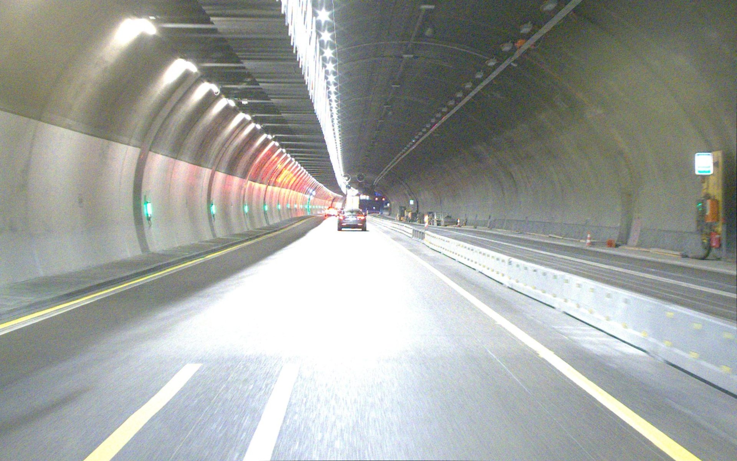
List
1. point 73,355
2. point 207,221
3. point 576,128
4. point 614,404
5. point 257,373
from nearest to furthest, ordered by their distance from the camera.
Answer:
point 614,404, point 257,373, point 73,355, point 207,221, point 576,128

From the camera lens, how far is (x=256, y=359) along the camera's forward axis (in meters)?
13.0

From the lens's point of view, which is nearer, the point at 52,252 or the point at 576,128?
the point at 52,252

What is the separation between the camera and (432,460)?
7.96m

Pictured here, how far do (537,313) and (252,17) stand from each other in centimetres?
1075

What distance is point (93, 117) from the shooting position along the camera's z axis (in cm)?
2867

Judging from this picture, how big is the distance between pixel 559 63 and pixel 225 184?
18362 mm

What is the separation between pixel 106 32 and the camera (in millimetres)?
25336

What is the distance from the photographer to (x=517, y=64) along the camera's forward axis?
168 feet

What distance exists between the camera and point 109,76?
27985 millimetres

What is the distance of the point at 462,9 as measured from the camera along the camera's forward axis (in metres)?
43.6

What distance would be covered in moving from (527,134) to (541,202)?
9305 millimetres

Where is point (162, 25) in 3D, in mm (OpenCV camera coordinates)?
(-4315, -4236, 27954)

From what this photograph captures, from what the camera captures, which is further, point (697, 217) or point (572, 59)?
point (572, 59)

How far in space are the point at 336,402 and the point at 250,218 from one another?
2470 inches

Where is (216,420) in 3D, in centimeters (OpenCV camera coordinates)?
(-106, 137, 932)

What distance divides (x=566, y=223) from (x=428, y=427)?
5942 cm

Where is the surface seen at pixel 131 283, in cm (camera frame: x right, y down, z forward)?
(-443, 109, 2485)

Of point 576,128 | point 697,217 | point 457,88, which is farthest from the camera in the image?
point 457,88

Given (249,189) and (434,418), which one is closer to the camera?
(434,418)

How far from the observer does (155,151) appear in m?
37.8

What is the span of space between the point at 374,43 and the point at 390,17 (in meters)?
7.34

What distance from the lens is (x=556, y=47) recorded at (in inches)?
1764
